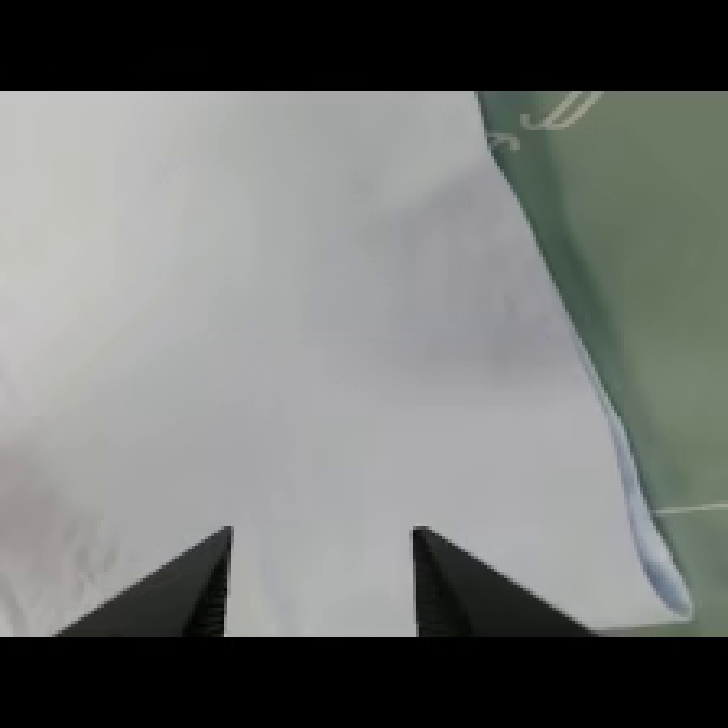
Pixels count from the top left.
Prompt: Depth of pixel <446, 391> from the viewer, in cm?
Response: Depth: 26.0 centimeters.

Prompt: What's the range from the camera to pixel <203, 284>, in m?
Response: Close to 0.333 meters.

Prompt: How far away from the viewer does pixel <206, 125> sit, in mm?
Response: It's 308 millimeters away.

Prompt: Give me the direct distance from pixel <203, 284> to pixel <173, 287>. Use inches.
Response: My estimate is 0.8 inches.

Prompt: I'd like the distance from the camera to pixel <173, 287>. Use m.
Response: 0.347 meters from the camera.

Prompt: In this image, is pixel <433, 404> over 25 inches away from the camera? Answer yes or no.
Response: no

